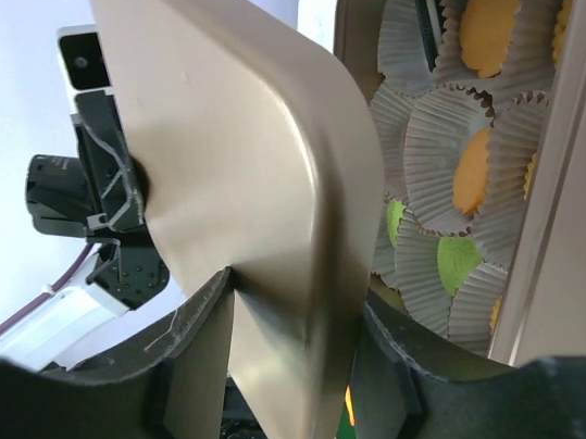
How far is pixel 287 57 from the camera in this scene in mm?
93

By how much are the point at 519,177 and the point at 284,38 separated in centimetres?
12.1

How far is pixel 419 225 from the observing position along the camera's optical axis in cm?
23.1

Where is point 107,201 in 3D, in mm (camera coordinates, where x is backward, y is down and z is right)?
(-289, -12, -127)

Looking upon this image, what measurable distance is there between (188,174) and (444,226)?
126 mm

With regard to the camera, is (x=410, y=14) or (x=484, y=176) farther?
(x=410, y=14)

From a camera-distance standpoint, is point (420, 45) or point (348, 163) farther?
point (420, 45)

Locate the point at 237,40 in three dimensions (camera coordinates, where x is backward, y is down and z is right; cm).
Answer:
(-9.8, -4.1, -1.3)

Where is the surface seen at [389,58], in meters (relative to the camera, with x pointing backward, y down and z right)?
(-0.264, -0.101, 0.060)

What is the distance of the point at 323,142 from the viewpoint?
0.271 feet

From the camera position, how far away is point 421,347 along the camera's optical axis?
0.080 metres

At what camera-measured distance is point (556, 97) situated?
0.105 m

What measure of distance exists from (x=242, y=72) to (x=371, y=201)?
0.040 meters

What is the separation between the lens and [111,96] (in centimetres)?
30.9

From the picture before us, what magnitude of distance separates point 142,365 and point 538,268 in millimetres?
102

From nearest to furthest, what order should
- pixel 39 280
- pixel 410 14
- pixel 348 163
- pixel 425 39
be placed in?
pixel 348 163 < pixel 425 39 < pixel 410 14 < pixel 39 280

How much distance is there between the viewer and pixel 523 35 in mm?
153

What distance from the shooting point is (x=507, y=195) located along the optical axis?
17.3 cm

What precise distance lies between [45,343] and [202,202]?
0.384 m

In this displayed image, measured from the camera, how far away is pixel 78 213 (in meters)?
0.373

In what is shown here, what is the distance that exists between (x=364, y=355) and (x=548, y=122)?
0.254ft

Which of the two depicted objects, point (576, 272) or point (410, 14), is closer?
point (576, 272)

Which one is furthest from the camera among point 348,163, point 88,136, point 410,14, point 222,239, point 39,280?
point 39,280
